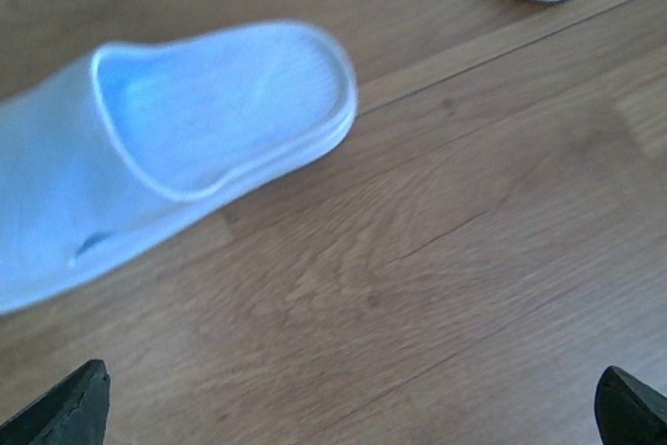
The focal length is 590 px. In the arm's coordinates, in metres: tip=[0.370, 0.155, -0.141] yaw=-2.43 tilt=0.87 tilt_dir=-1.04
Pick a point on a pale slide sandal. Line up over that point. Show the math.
Pale slide sandal: at (71, 177)
Where the gripper would land: (230, 421)
Error right in the picture ≈ -0.083 m
Error up in the picture ≈ 0.103 m
Picture right, in the arm's axes = (cos(yaw), sin(yaw)) = (cos(-2.43), sin(-2.43)) = (-0.757, -0.653)
Picture up, in the arm's axes = (-sin(yaw), cos(yaw)) = (0.653, -0.757)
Move = error right * picture right + error up * picture up = -0.083 * (-0.757, -0.653) + 0.103 * (0.653, -0.757) = (0.130, -0.024) m
Goal = tip + move = (0.370, 0.155) + (0.130, -0.024) = (0.500, 0.131) m
Length of the move = sqrt(0.130^2 + (-0.024)^2) = 0.132 m
Lined up before moving (within 0.02 m)? 0.132 >= 0.02, so no
